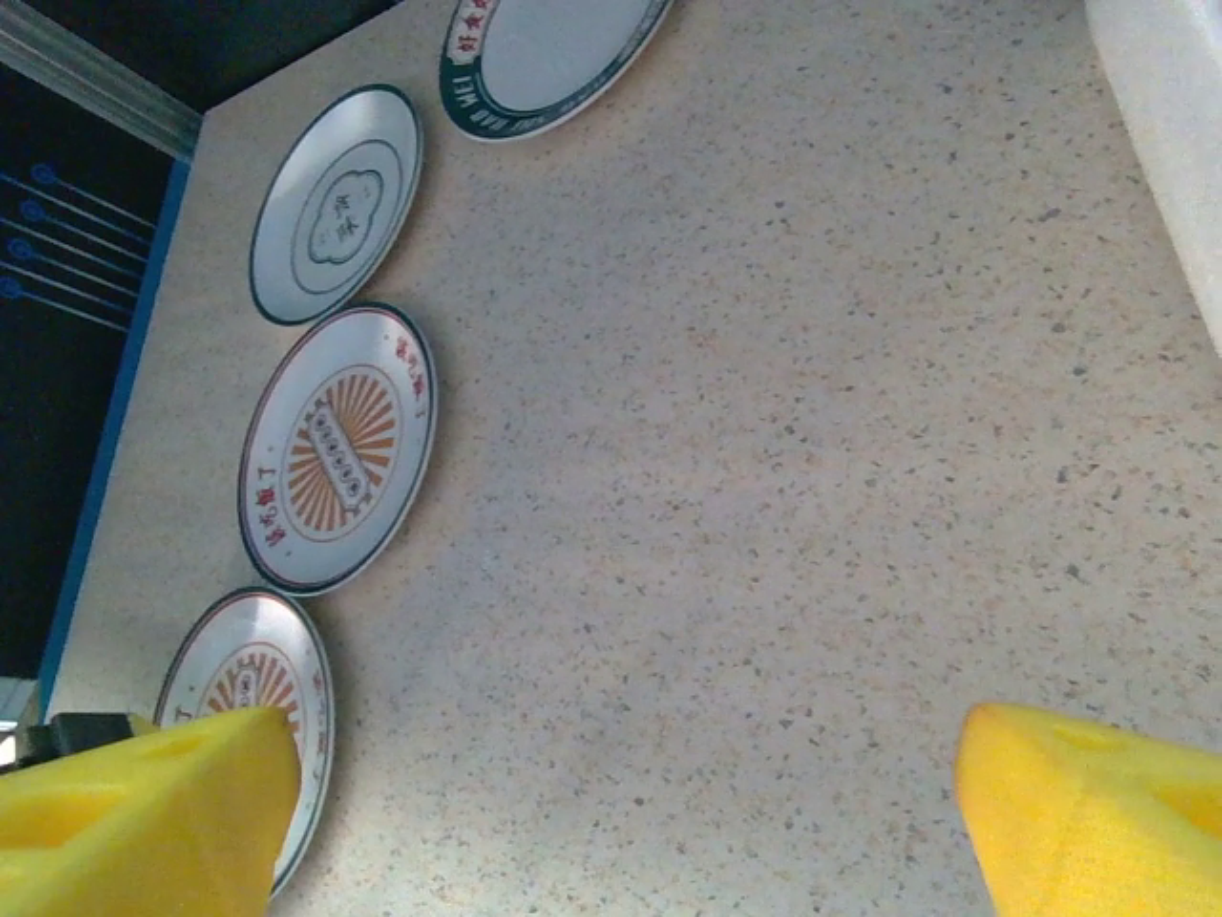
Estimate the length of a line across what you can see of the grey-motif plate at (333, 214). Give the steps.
Actual size ≈ 17.8 cm
Edges: (278, 322), (395, 88)
Size in pixels = √((395 − 278)² + (322 − 88)²) = 262 px
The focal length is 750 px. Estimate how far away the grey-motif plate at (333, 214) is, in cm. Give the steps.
Distance from the camera = focal length × actual size ÷ size in pixels = 750 × 17.8 ÷ 262 = 51.0 cm
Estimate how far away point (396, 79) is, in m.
0.536
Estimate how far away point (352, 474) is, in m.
0.443
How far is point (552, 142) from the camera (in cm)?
42.4
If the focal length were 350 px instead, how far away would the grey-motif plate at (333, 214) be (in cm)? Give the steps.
Distance from the camera = focal length × actual size ÷ size in pixels = 350 × 17.8 ÷ 262 = 23.8 cm
